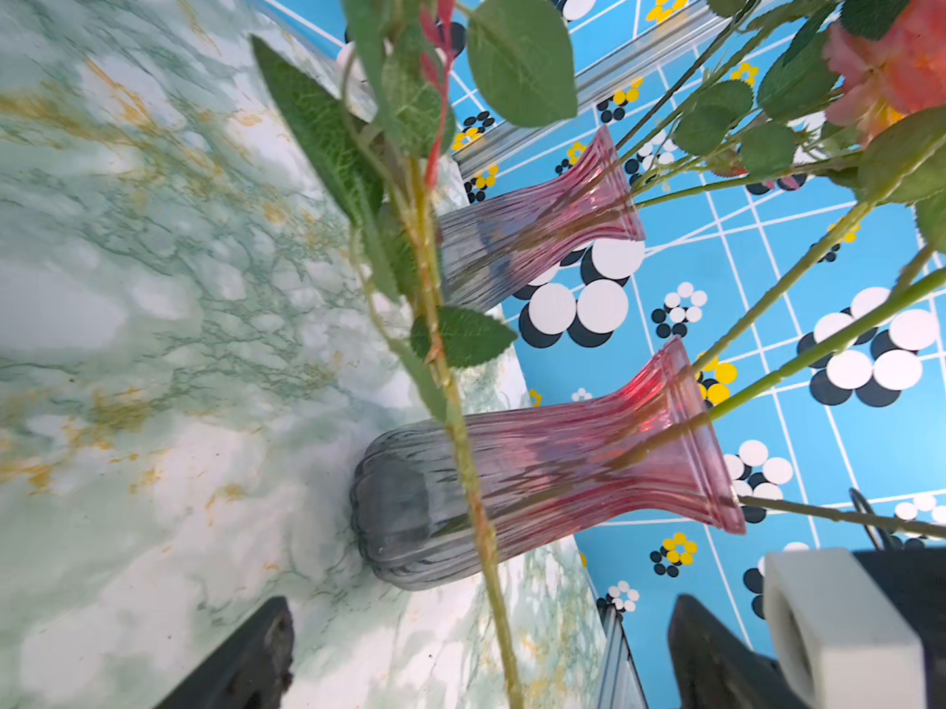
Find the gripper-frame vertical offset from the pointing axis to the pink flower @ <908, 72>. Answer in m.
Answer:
up 0.112
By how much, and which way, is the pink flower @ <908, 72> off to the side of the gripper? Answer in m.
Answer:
right 0.208
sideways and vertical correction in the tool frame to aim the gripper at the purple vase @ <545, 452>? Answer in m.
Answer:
right 0.042, down 0.064
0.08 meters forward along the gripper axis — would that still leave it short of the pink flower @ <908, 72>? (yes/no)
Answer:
Yes
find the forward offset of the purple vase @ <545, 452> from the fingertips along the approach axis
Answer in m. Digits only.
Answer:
0.141
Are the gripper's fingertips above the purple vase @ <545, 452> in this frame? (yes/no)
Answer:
No
